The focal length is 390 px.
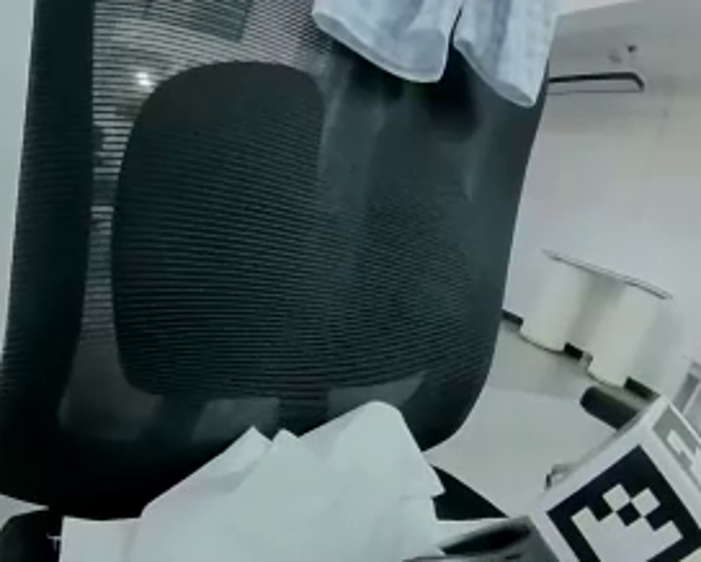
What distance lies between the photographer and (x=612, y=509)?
12.9 centimetres

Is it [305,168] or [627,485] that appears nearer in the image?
[627,485]

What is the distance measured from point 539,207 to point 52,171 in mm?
3926

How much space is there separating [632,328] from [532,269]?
3.990ft

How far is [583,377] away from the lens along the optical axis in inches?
91.34

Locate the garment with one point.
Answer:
(264, 496)

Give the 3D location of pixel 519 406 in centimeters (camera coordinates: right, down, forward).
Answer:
(67.5, 46.3, 144.6)

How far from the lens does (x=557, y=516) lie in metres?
0.139

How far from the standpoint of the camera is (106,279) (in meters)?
0.204

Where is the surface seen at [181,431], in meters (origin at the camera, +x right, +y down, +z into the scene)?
(-0.120, 0.104, 0.245)

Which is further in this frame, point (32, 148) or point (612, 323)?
point (612, 323)

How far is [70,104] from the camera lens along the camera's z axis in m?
0.190

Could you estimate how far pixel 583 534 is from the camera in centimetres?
13.0

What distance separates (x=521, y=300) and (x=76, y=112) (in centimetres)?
379.5

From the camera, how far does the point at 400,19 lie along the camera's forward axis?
0.965 feet

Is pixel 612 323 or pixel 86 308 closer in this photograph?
pixel 86 308

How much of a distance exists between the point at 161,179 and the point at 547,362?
2.664 metres

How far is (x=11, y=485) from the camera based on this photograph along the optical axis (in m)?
0.174
